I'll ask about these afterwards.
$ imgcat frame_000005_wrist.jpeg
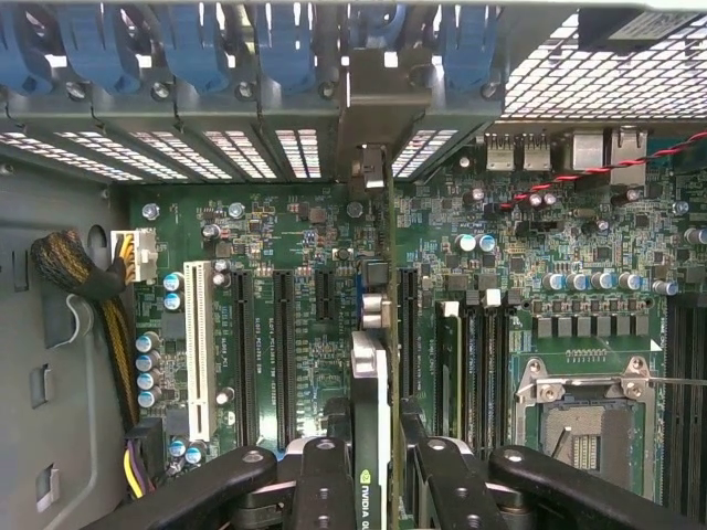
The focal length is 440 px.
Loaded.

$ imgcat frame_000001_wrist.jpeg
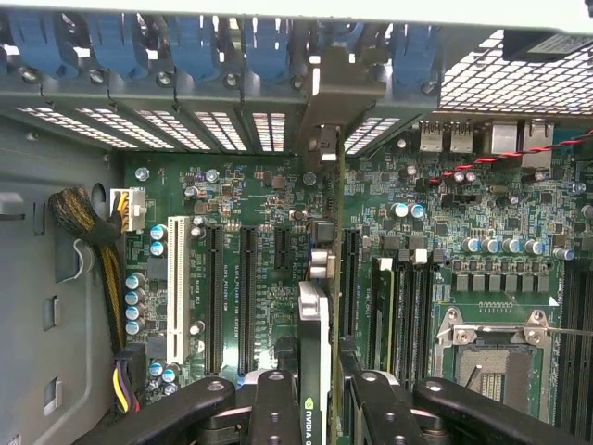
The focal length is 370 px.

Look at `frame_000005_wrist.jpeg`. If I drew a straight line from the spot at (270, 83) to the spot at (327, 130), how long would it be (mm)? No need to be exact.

23

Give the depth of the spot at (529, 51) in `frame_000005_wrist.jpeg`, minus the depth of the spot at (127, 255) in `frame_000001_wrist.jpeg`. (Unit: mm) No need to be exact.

-99

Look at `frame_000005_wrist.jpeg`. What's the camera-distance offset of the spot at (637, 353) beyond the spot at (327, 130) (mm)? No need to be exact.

104

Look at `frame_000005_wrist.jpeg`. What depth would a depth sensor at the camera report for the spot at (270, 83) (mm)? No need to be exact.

106

